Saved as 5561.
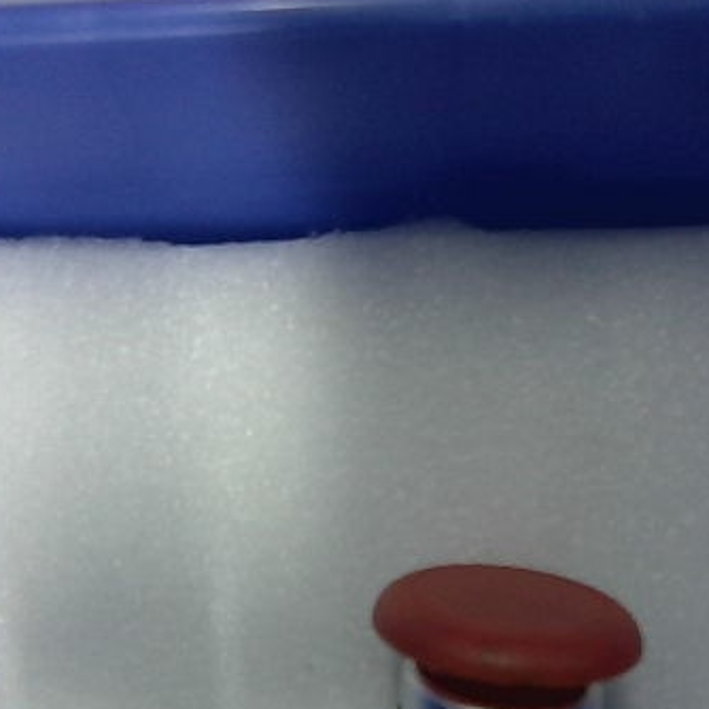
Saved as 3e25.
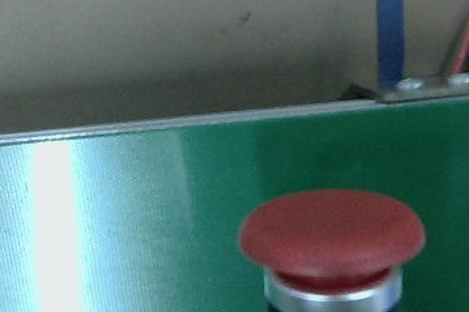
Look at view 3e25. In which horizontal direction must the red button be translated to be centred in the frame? left
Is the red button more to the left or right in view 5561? right
